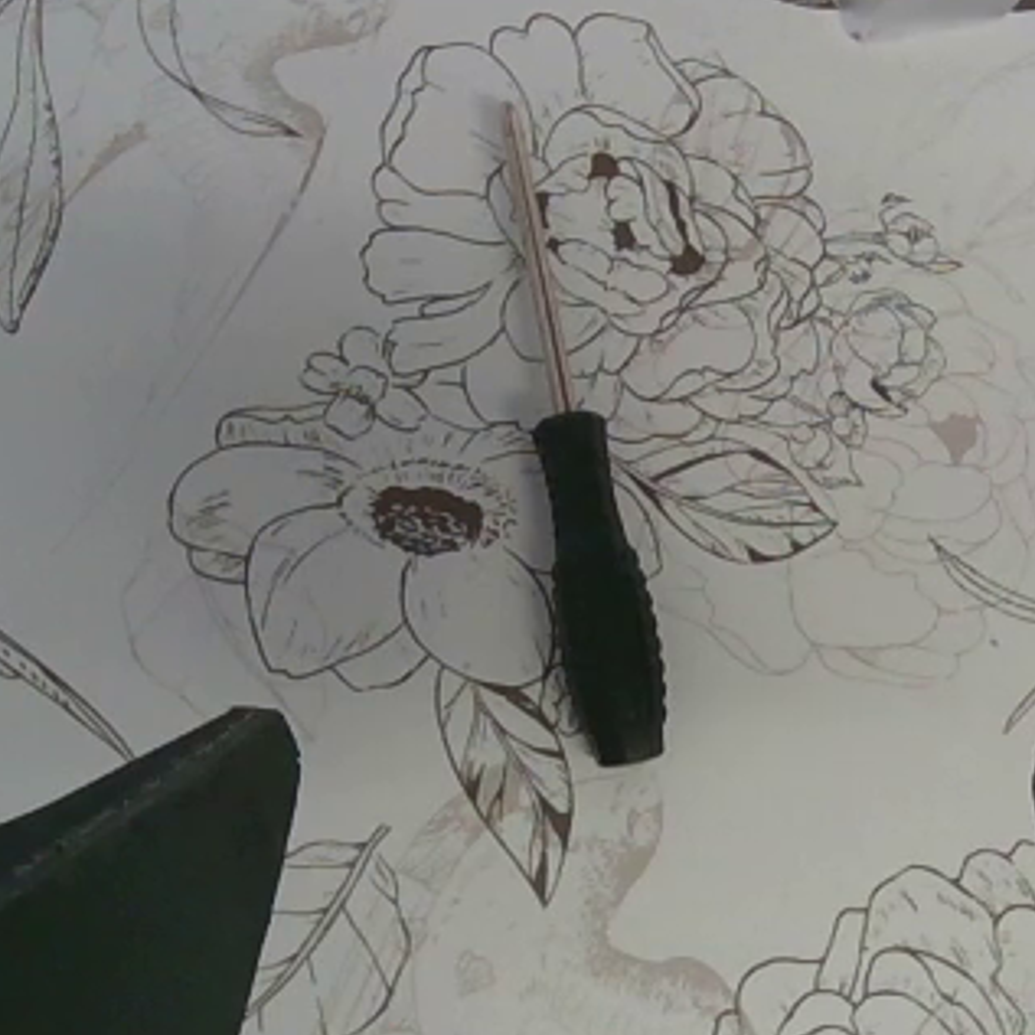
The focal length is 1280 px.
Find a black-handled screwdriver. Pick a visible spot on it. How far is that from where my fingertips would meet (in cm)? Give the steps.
Where the fingertips would meet: pixel (623, 736), depth ≈ 15.0 cm
Black-handled screwdriver: pixel (605, 628), depth ≈ 26.1 cm
Forward = object depth - fingertip depth = 26.1 - 15.0 = 11.1 cm
Right of the fingertips ≈ -0.8 cm
Down from the fingertips ≈ -0.9 cm
Distance = √(forward² + right² + down²) = √(11.1² + (-0.8)² + (-0.9)²) = 11.2 cm
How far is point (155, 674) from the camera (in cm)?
24.7
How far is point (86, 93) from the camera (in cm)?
26.0
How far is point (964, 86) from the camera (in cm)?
32.7
